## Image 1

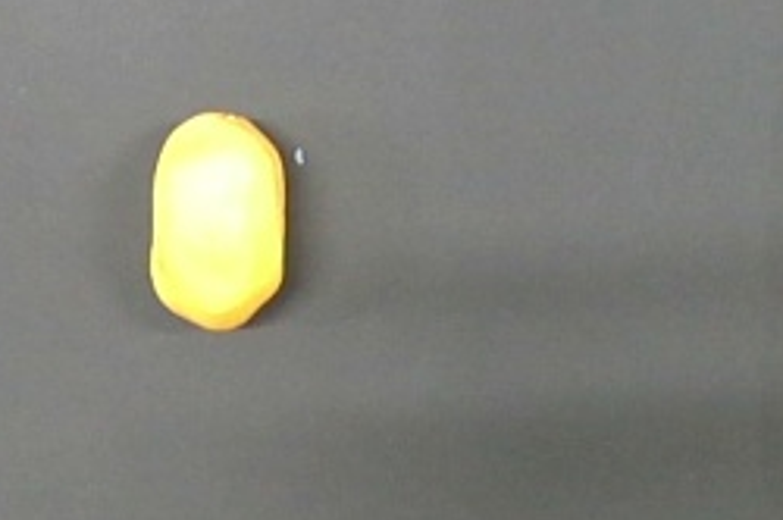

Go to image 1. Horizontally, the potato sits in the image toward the left.
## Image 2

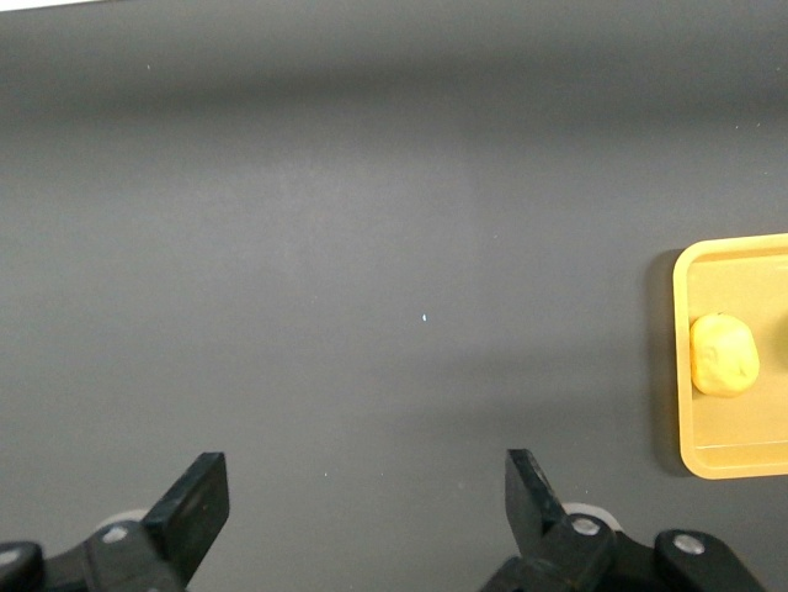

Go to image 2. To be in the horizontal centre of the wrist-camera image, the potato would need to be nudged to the left.
